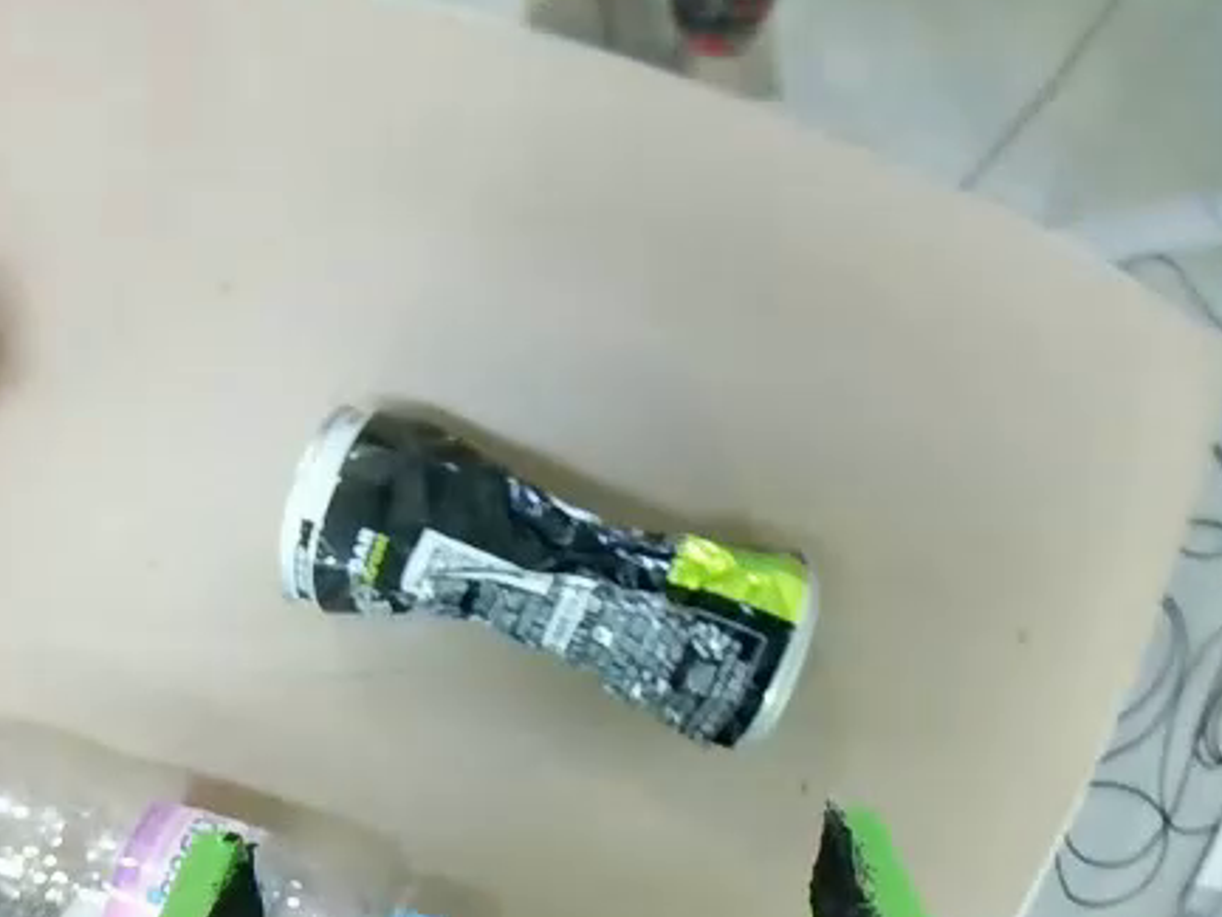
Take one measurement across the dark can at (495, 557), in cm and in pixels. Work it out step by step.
Actual span ~ 13.1 cm
Edges: (294, 487), (803, 664)
Span in pixels = sqrt((803 - 294)**2 + (664 - 487)**2) = 539 px
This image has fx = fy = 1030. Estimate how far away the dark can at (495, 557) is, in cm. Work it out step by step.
Depth = focal length * actual span / span in pixels = 1030 * 13.1 / 539 = 25.0 cm
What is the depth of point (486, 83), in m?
0.272
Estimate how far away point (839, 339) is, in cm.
28.1
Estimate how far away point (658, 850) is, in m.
0.309
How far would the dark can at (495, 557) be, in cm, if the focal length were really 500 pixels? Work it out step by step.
Depth = focal length * actual span / span in pixels = 500 * 13.1 / 539 = 12.2 cm
